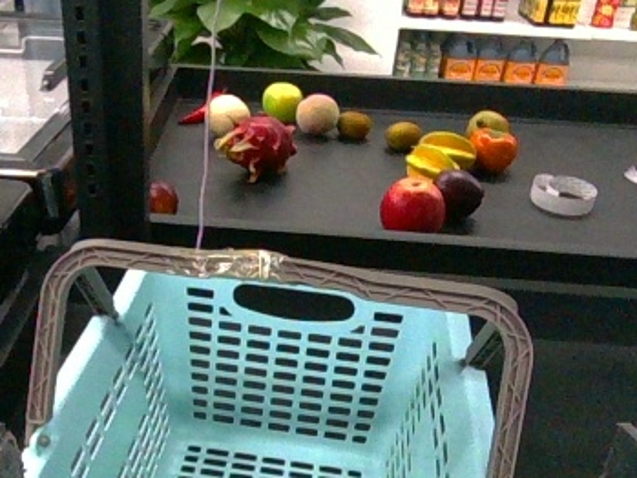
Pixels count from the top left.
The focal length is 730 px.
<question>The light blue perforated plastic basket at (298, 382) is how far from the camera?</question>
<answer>Approximately 72.4 cm</answer>
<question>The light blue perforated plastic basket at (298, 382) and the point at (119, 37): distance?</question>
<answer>Approximately 43.4 cm</answer>
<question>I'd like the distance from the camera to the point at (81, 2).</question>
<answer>Approximately 77.4 cm</answer>
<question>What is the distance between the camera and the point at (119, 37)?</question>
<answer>Approximately 82.2 cm</answer>
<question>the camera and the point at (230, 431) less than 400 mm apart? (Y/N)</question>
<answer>N</answer>
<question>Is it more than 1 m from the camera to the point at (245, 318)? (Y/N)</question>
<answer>N</answer>
